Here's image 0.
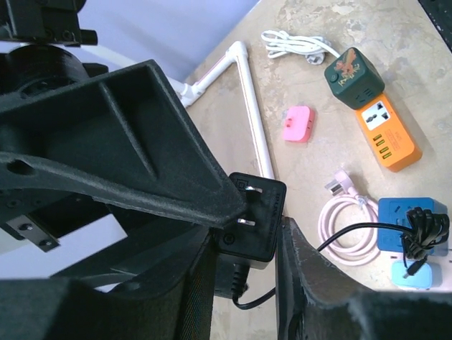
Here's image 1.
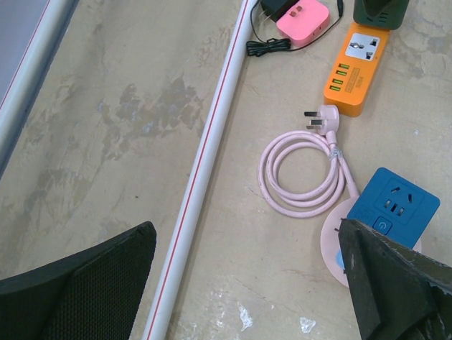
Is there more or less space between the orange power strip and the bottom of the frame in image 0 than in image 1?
Less.
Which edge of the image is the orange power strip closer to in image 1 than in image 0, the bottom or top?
Top.
